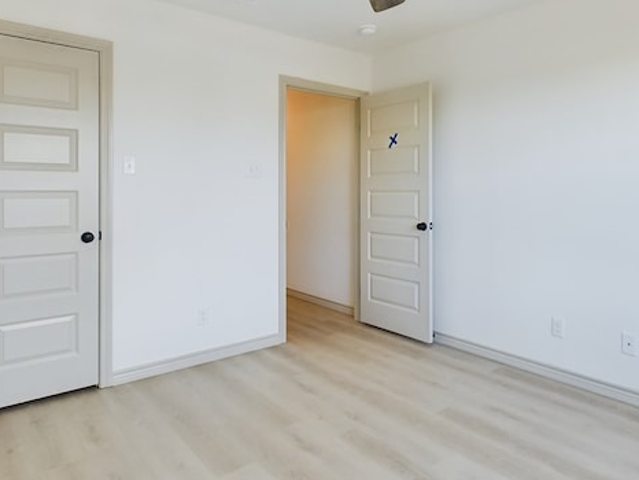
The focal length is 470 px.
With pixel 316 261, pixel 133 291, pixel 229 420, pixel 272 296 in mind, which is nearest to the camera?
pixel 229 420

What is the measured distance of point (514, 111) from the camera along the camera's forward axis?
322cm

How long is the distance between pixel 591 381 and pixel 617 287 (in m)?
0.64

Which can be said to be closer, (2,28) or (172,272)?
(2,28)

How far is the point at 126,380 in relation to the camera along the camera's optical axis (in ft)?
10.6

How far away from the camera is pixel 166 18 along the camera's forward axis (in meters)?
3.22

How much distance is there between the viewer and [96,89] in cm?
300

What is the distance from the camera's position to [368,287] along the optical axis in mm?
4343

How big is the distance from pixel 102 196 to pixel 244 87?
4.31 ft

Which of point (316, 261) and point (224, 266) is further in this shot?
point (316, 261)

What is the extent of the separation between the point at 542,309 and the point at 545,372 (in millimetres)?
426

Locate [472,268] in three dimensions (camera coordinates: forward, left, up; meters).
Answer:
(3.59, -1.19, -0.22)

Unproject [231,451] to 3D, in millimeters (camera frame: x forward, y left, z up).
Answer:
(2348, 418, -1015)

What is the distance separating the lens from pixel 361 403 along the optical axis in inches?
111

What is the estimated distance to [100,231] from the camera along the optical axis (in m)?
3.08

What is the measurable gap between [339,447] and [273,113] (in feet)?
8.29

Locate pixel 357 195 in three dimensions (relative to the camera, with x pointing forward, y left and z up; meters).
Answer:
(4.59, -0.38, 0.44)

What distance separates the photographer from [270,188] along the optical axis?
12.5 feet

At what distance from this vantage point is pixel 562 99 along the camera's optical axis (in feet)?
9.61

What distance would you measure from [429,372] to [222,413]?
1.41 metres

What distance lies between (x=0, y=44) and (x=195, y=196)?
4.55 ft

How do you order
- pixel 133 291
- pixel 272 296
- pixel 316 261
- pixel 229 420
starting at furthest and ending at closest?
pixel 316 261 → pixel 272 296 → pixel 133 291 → pixel 229 420
